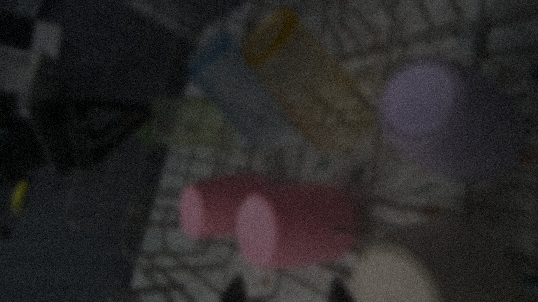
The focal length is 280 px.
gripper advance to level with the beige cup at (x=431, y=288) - 1.2 inches
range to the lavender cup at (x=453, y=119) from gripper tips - 4.8 inches
